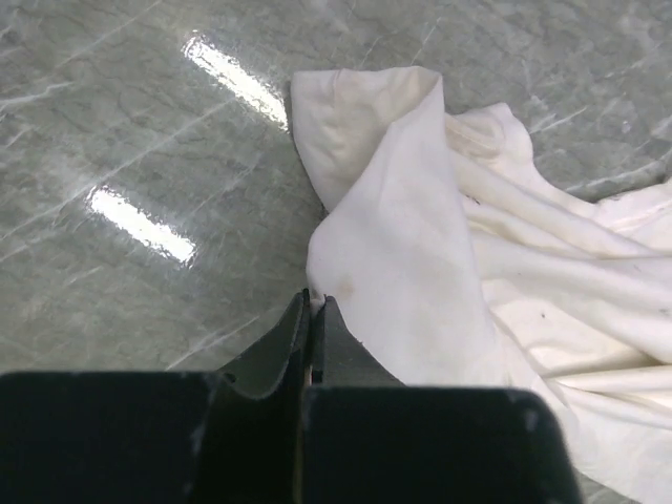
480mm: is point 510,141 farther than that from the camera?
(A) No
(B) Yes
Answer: (A)
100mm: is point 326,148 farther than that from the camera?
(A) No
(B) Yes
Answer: (B)
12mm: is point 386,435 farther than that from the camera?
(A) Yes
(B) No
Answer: (A)
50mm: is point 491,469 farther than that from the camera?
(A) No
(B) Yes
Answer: (A)
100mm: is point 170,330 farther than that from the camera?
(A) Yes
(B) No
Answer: (A)
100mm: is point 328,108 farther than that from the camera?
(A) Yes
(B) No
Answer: (A)
